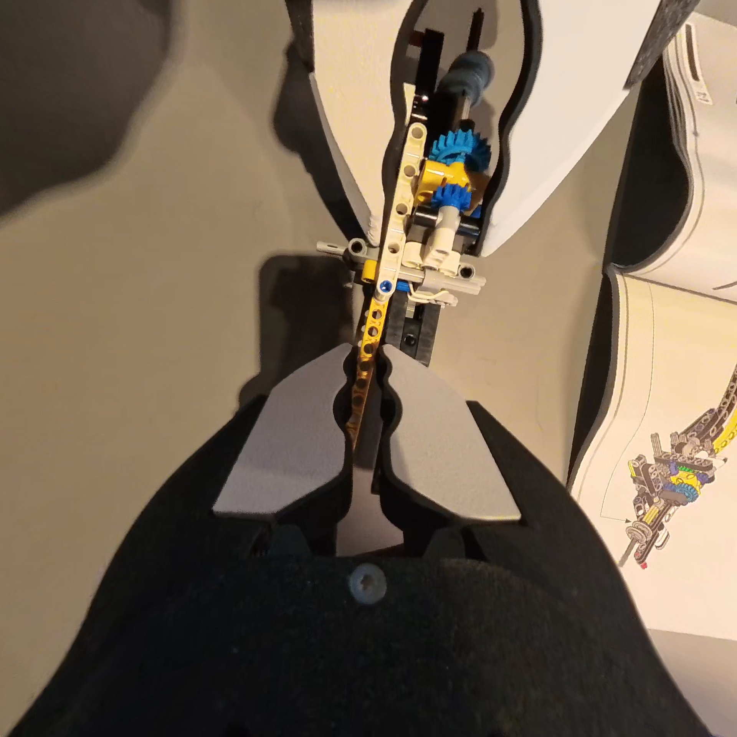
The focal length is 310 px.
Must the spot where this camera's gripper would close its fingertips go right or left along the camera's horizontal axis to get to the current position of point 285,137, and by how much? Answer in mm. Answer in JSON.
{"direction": "left", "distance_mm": 42}

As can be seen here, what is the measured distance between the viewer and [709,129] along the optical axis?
147mm

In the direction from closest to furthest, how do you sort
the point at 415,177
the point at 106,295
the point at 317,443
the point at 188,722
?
1. the point at 188,722
2. the point at 317,443
3. the point at 415,177
4. the point at 106,295

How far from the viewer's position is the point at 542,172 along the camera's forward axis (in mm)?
90

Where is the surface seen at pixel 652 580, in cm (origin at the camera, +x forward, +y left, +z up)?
(17.2, -15.9, -11.9)

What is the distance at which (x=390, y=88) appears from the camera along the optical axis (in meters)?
0.083

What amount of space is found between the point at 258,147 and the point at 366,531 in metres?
0.204

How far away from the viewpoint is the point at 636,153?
0.176m

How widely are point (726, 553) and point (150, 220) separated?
35.9 cm

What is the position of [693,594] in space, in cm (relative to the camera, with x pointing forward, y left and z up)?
(17.5, -18.3, -12.7)

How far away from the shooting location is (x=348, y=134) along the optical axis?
0.093 m

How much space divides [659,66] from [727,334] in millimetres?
158

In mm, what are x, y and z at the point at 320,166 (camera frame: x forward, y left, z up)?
(160, 25, 104)

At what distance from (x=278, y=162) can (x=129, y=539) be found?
0.170 m

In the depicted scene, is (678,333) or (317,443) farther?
(678,333)

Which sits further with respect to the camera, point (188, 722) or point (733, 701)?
point (733, 701)

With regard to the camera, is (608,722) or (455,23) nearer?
(608,722)

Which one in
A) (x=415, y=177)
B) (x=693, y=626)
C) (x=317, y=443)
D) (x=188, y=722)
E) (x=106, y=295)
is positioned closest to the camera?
(x=188, y=722)

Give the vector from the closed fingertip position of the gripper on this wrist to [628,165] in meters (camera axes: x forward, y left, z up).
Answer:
(0.031, -0.148, 0.107)

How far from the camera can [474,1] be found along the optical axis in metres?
0.168

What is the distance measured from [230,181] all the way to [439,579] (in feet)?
0.607

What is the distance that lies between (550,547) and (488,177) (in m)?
0.115

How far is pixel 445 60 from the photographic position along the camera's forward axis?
166 mm

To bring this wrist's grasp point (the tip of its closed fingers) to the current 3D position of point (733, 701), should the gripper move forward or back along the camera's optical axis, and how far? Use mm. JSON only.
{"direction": "forward", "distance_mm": 34}

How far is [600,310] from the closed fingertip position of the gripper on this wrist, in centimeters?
13.6

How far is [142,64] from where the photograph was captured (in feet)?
0.499

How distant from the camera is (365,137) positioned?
0.302 ft
